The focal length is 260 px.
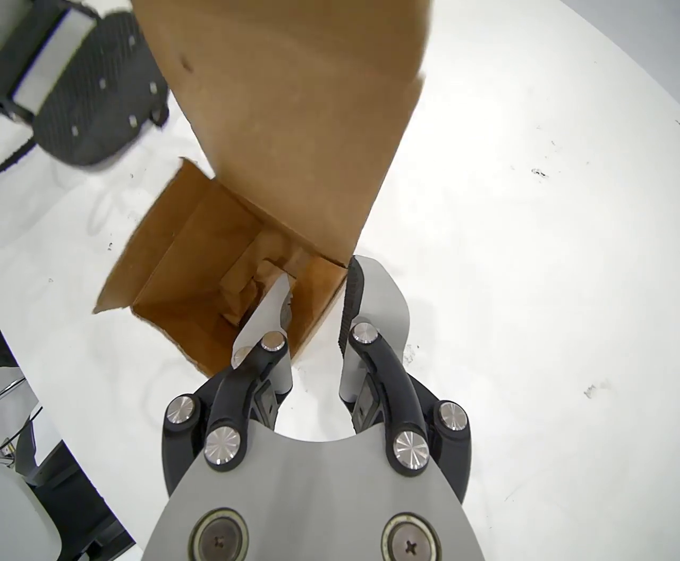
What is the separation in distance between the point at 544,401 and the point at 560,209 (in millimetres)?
136

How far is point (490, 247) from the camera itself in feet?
0.60

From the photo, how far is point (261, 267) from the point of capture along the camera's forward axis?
0.19 meters

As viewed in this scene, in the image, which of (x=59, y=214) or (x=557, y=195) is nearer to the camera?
(x=557, y=195)

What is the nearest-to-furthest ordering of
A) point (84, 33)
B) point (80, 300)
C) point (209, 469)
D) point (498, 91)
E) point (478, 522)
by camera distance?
point (209, 469) < point (84, 33) < point (478, 522) < point (498, 91) < point (80, 300)

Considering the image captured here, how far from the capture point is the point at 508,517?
0.539 ft

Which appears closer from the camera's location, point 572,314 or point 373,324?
point 373,324

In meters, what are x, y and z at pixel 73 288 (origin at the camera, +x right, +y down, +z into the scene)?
(-0.224, 0.012, 0.224)

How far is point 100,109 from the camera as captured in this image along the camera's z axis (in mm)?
79

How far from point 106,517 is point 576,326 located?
70.7 cm

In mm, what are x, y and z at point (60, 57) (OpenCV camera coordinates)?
(-87, -71, 76)

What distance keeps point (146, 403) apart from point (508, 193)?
1.057 ft

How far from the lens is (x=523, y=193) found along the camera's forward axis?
0.18 metres

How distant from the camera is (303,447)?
0.06m

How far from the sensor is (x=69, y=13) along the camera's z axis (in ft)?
0.25

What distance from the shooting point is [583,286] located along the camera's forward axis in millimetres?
172

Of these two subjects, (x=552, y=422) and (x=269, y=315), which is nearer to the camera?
(x=269, y=315)

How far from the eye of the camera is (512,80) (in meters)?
0.19

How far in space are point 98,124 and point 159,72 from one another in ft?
0.08

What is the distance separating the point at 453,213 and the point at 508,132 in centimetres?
7.7

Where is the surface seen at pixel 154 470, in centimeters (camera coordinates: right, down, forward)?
(-13.7, 15.6, 20.0)

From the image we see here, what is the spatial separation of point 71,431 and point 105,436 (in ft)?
0.13

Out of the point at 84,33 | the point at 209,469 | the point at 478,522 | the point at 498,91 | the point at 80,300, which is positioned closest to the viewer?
the point at 209,469
